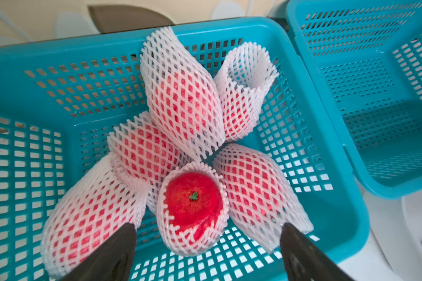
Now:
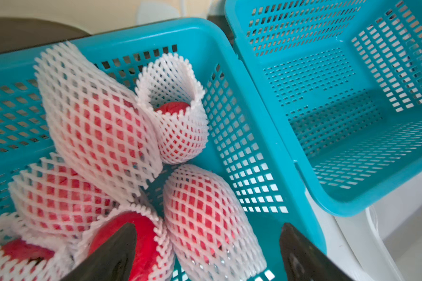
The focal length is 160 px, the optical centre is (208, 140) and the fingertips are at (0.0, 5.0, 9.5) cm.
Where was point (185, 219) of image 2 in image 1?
[237, 186]
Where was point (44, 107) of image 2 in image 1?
[142, 77]
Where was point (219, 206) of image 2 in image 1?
[266, 176]
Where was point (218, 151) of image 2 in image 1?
[261, 138]
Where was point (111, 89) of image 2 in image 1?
[193, 68]
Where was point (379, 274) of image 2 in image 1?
[410, 273]
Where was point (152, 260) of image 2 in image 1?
[218, 207]
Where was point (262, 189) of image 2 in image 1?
[306, 170]
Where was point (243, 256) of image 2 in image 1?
[292, 215]
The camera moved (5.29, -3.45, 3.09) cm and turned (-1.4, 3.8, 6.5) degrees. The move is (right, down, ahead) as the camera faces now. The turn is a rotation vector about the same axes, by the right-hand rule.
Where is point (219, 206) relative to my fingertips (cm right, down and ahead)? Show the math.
In image 1: (266, 176)
Lens distortion: small
Corrected for the turn = (266, 176) rotated by (1.4, -3.8, -6.5) degrees = (257, 165)
Disparity in y = 165 - 206 = -41 px
Pixels from centre = 165 - 140 = 25 px
Depth = (focal length * move down - pixels from centre * move ahead) / disparity = (160 * (-3.45) - 25 * 3.09) / (-41) = (-552 - 77.25) / (-41) = -629.25 / (-41) = 15.3 cm
Right of the camera ~ 1.0 cm
Down from the camera ~ 6.0 cm
From the fingertips = (right, down, depth) - fingertips = (1.0, 6.0, 15.3) - (0.0, 5.0, 9.5) = (1.0, 1.0, 5.8) cm
Between the fingers? no
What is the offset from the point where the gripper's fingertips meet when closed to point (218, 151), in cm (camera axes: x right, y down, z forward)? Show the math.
In image 1: (261, 138)
Lens distortion: small
Corrected for the turn = (261, 138) rotated by (1.4, -3.8, -6.5) degrees = (249, 129)
Disparity in x = 249 - 218 = 31 px
Pixels from centre = 249 - 208 = 41 px
Depth = (focal length * move right - pixels from centre * move ahead) / disparity = (160 * 5.29 - 41 * 3.09) / 31 = (846.4 - 126.69) / 31 = 719.71 / 31 = 23.2 cm
Right of the camera = (x - centre x) * depth / focal length = (218 - 208) * 23.2 / 160 = 1.4 cm
Down from the camera = (y - centre y) * depth / focal length = (151 - 140) * 23.2 / 160 = 1.6 cm
From the fingertips = (right, down, depth) - fingertips = (1.4, 1.6, 23.2) - (0.0, 5.0, 9.5) = (1.4, -3.4, 13.7) cm
Between the fingers? no
